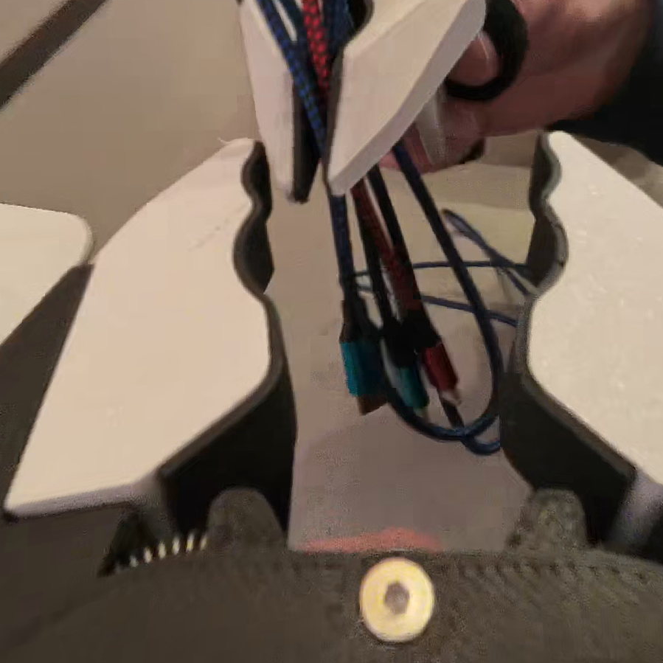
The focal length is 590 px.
What's the z-distance of the spot at (271, 529) from the camera?
=> Depth: 64 millimeters.
Depth to the spot at (170, 93), please.
=> Maybe 467 millimeters.
Distance of the spot at (297, 493) from the lens?
=> Roughly 317 millimeters.
How far is it from the spot at (608, 237) over to the spot at (14, 341)?
=> 86 millimeters or so.
Length of the straight line joining the spot at (215, 433) and the spot at (271, 529)?
=> It comes to 13 millimeters.
